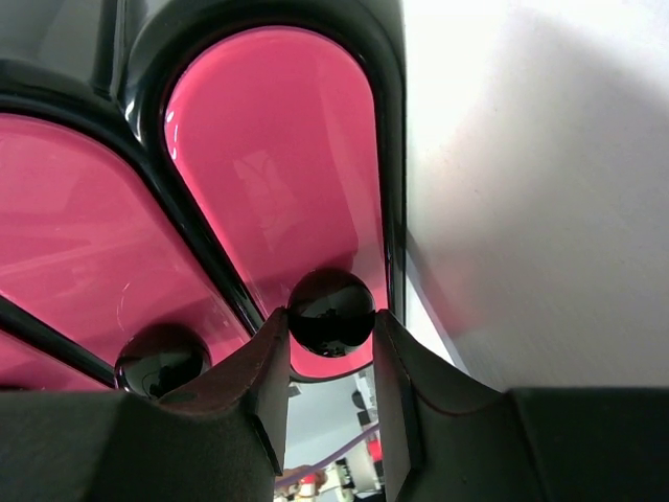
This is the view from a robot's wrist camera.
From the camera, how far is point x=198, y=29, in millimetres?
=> Depth: 82 mm.
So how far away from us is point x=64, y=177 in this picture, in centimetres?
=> Roughly 9.1 cm from the viewpoint.
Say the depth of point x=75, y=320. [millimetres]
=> 125 mm or so.
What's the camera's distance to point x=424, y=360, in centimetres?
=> It's roughly 9.1 cm from the lens.
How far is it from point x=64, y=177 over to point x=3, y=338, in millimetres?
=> Around 64 mm, point to point.
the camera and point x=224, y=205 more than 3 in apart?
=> Yes
